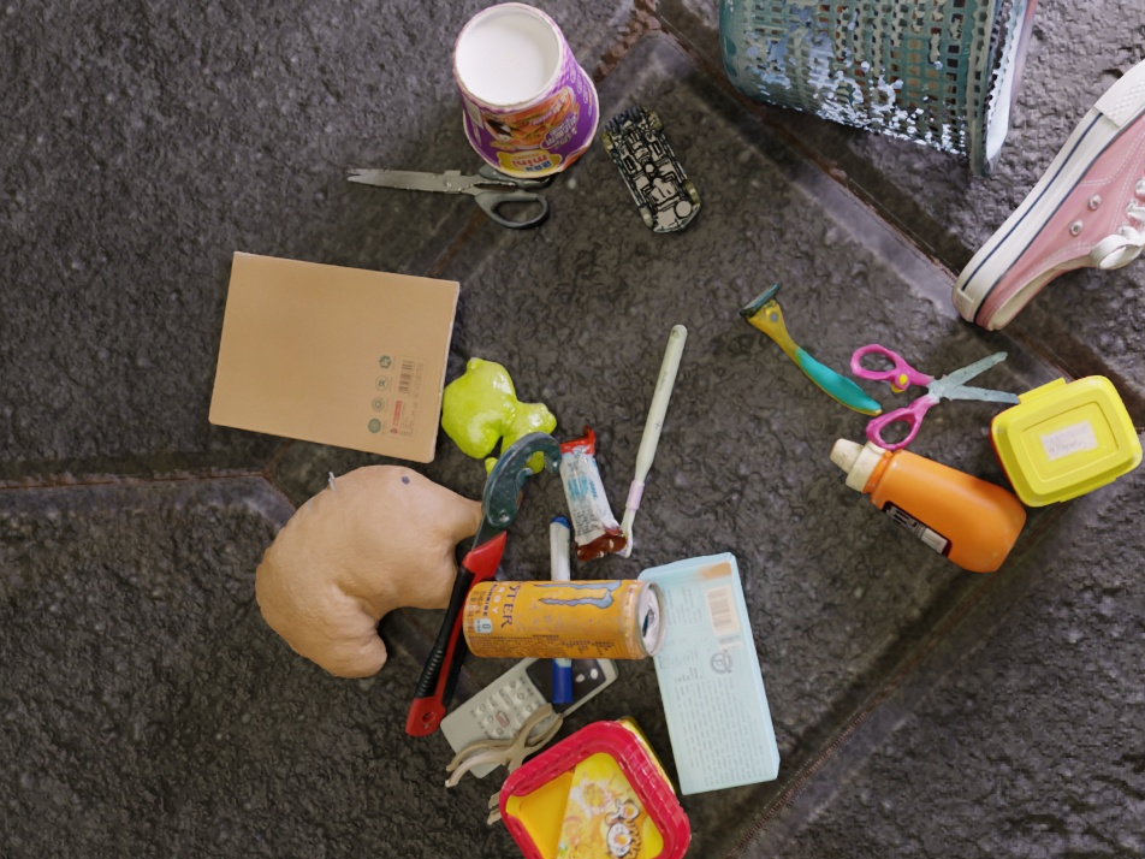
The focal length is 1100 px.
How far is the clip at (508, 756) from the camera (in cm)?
86.3
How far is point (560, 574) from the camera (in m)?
0.864
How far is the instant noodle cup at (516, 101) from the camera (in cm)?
84.4
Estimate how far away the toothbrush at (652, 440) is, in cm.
87.6
